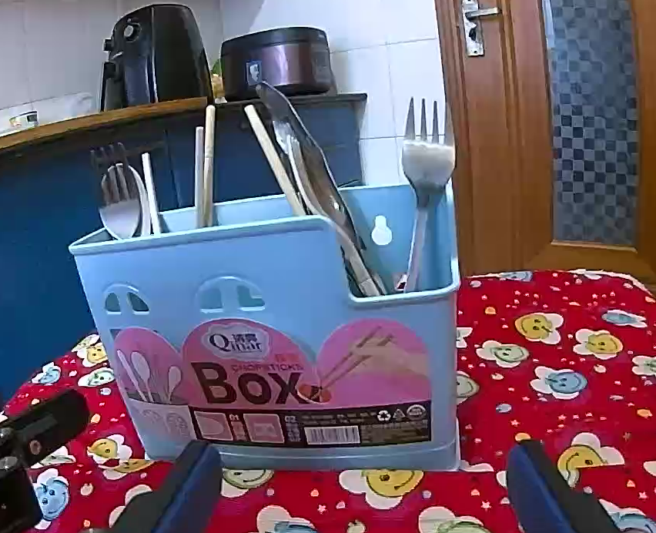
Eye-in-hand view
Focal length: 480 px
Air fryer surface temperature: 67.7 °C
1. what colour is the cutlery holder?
Light blue
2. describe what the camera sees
A plastic holder with forks, knives and chopsticks stands on a patterned tablecloth in a kitchen, with gripper parts at the bottom edge.
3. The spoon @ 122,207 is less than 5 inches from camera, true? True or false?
False
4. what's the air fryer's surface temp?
67.7 °C
